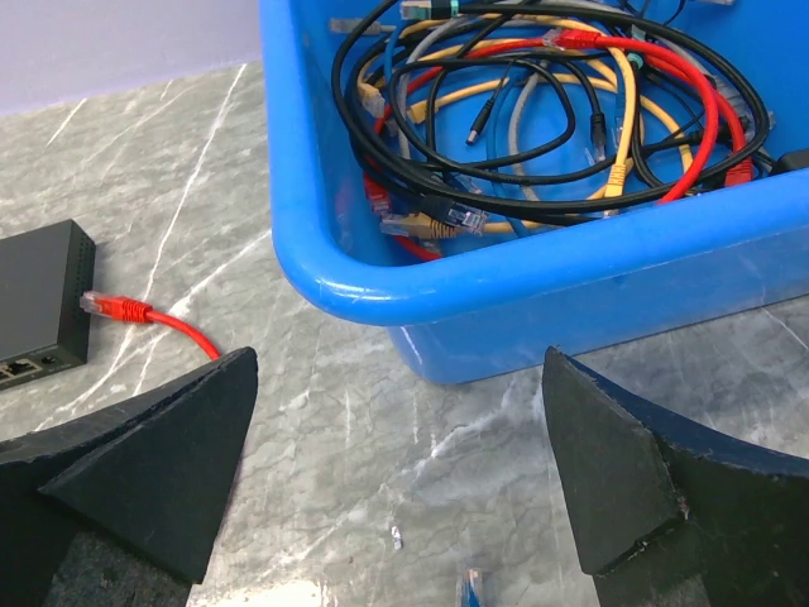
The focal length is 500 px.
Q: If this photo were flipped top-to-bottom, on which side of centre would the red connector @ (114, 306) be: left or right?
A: left
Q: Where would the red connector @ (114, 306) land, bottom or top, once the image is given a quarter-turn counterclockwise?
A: bottom
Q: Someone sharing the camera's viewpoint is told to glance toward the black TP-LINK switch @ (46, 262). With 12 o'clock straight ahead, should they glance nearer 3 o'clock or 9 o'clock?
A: 9 o'clock
